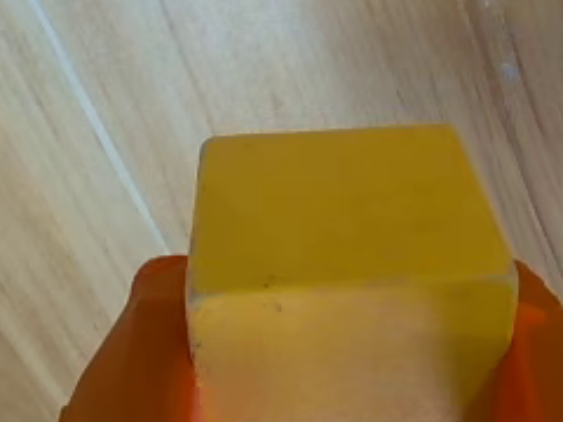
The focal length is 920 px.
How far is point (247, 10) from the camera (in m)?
0.216
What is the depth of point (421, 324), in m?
0.117
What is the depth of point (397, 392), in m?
0.124
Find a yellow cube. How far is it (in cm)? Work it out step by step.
Position in the image: (350, 277)
Edges: (188, 329), (514, 311)
Size in the image = √((514 − 188)² + (329 − 311)²) = 326 px
Real size ≈ 4.1 cm
Depth = focal length × real size / size in the image = 920 × 4.1 / 326 = 11.6 cm
